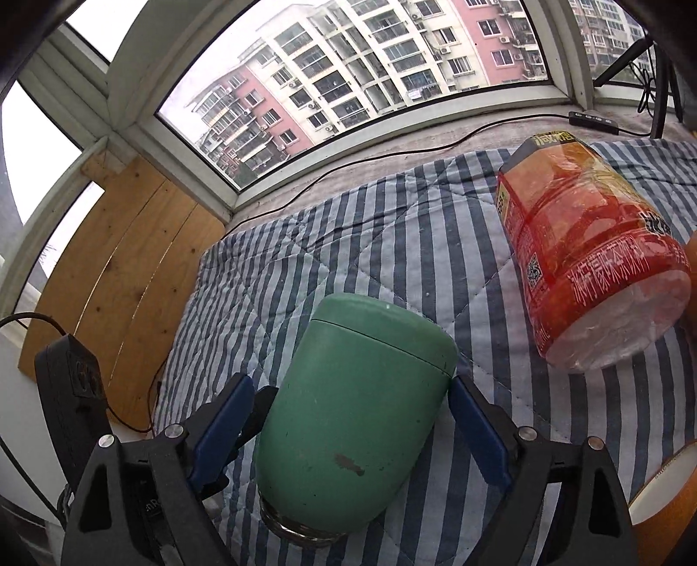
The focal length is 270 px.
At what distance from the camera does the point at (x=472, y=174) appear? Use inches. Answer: Roughly 8.0 in.
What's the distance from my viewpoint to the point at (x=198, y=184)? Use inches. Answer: That's 18.4 in.
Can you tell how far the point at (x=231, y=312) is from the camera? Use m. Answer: Close to 0.303 m.
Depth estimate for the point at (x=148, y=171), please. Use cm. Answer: Depth: 37.4 cm.
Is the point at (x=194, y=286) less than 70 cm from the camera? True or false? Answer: true
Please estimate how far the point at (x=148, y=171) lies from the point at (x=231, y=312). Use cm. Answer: Close to 37.9 cm.
